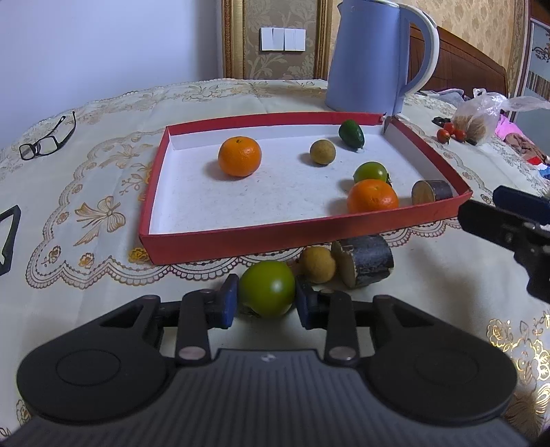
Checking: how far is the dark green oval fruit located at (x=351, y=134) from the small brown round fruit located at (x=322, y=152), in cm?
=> ~6.8 centimetres
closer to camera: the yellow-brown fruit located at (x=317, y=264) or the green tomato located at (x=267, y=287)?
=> the green tomato
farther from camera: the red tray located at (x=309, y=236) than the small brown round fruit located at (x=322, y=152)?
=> nope
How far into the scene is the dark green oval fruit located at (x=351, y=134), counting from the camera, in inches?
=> ~12.0 inches
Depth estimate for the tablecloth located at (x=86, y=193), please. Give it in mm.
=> ~246 millimetres
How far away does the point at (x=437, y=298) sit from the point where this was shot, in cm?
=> ~16.1 centimetres
